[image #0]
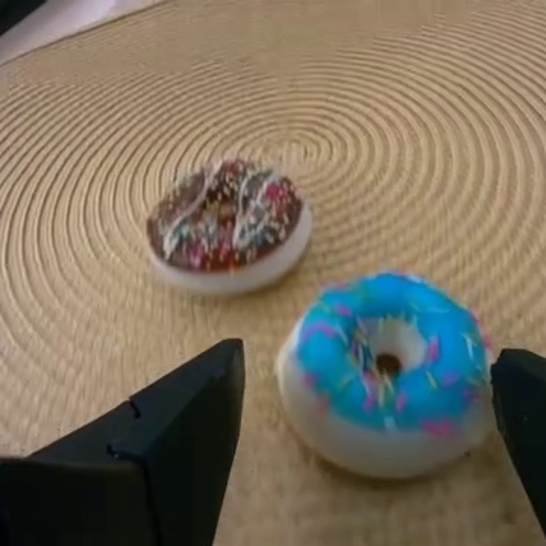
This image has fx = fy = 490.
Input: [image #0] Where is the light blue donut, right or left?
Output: right
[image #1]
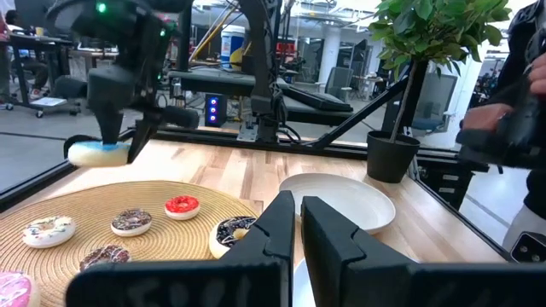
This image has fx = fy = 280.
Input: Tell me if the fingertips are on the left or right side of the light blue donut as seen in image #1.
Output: right
